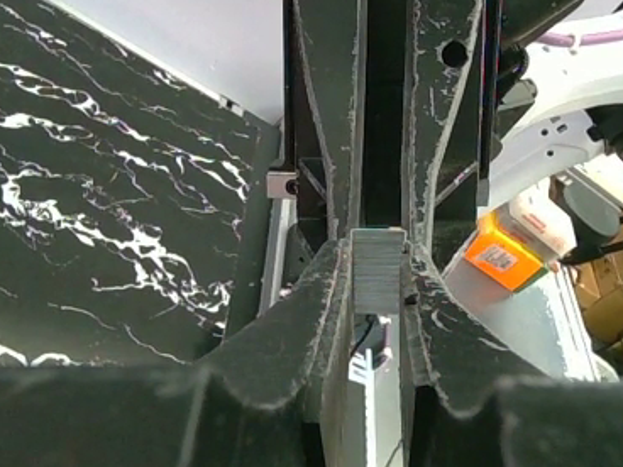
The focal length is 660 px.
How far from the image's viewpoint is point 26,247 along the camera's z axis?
1.780ft

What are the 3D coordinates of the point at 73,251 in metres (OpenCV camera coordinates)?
(-0.194, 0.013, 0.567)

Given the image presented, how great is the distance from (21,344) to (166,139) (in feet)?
0.913

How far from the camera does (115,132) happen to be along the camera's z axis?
669 millimetres

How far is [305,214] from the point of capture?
0.732ft

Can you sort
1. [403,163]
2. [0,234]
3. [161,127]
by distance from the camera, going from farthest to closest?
[161,127] → [0,234] → [403,163]

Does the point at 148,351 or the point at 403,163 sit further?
the point at 148,351

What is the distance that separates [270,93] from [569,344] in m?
0.585

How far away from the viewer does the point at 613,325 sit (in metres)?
2.745

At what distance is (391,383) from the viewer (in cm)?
71.5

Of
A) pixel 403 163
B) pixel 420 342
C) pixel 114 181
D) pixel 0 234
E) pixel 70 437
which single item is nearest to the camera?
pixel 70 437

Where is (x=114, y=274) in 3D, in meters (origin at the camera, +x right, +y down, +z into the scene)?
(-0.164, 0.033, 0.579)

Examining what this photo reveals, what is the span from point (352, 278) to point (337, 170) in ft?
0.117

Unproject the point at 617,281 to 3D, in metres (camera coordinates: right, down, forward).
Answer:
(1.261, 0.202, 2.637)

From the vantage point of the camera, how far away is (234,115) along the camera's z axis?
0.800 m

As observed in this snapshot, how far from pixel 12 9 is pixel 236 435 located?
2.397 ft

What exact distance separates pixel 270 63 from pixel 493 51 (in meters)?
0.632

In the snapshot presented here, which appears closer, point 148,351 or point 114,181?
point 148,351

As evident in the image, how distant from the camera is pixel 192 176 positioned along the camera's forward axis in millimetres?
700

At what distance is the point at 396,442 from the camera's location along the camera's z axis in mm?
670

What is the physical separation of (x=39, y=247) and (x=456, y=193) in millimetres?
430

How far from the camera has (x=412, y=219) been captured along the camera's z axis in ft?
0.538
